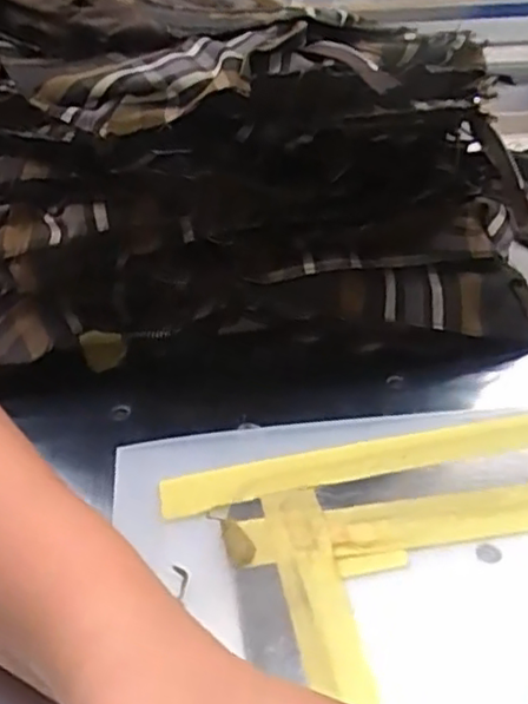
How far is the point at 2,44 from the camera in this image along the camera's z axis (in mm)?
429

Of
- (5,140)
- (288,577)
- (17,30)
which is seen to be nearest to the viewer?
(288,577)

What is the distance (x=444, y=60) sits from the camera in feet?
1.341

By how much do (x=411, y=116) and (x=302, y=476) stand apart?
187mm

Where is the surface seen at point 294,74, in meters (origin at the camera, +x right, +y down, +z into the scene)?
(0.015, -0.134, 0.356)

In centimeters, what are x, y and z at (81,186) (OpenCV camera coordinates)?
(-9.5, -8.6, 38.6)

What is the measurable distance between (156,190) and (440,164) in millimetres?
187

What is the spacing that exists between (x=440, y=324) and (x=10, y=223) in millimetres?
244

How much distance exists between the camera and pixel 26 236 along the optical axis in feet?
1.294

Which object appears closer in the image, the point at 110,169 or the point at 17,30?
the point at 110,169

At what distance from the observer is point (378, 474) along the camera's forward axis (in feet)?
1.156

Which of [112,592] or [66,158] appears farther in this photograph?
[66,158]

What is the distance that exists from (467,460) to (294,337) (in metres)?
0.144

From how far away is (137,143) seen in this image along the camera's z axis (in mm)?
372

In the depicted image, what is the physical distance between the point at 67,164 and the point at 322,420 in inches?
7.38

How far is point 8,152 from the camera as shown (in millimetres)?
400

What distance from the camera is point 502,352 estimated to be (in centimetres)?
42.9

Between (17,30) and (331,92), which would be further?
(17,30)

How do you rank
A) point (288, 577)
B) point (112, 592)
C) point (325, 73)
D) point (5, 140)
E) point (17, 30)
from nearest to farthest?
point (112, 592) < point (288, 577) < point (325, 73) < point (5, 140) < point (17, 30)

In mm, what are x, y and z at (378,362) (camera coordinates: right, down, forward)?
(68, 6, 446)

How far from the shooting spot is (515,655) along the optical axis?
280 mm

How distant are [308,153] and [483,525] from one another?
7.83 inches

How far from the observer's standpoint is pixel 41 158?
0.394 meters
